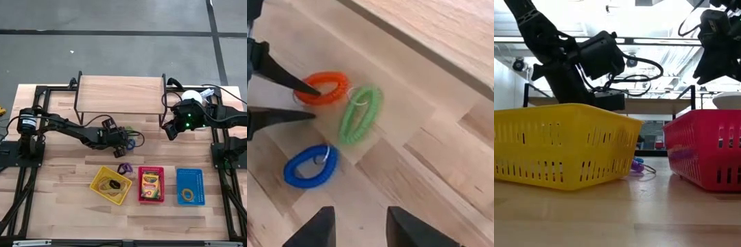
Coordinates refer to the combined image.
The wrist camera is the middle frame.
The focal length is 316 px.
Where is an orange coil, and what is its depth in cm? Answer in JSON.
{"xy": [325, 86], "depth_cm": 34.5}
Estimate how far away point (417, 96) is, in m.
0.30
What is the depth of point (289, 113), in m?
0.32
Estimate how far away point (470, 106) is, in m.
0.28
